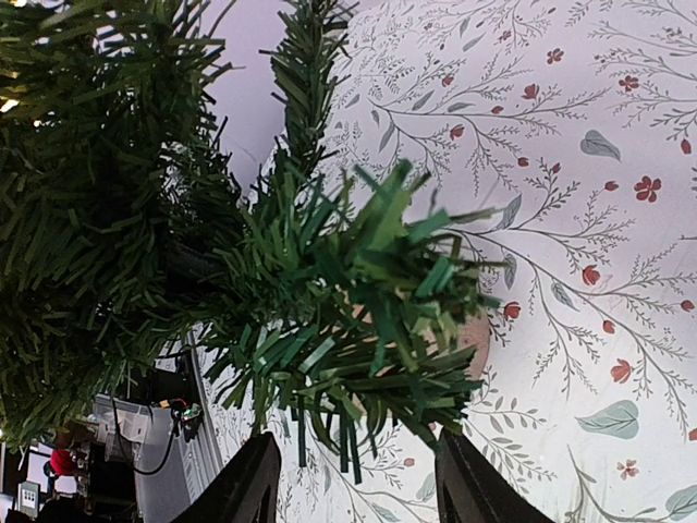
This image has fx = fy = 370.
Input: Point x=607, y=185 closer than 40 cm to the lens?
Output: Yes.
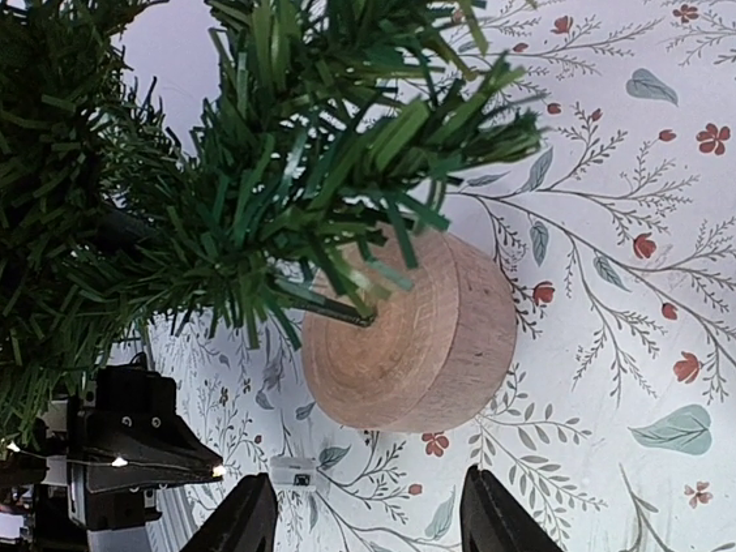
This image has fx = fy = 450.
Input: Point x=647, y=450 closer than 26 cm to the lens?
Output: Yes.
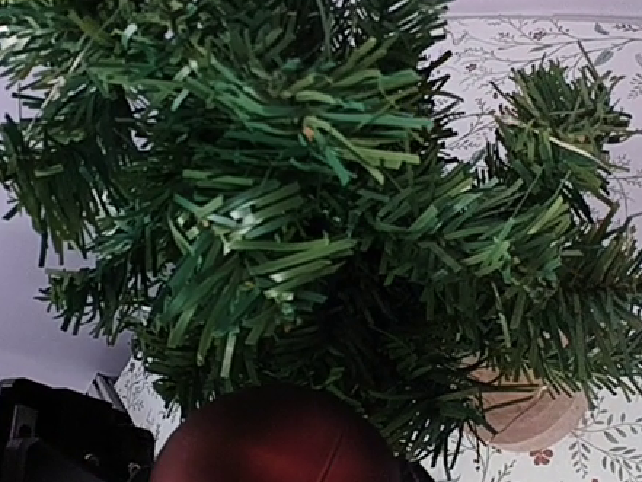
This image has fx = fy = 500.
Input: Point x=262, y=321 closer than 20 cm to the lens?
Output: Yes.
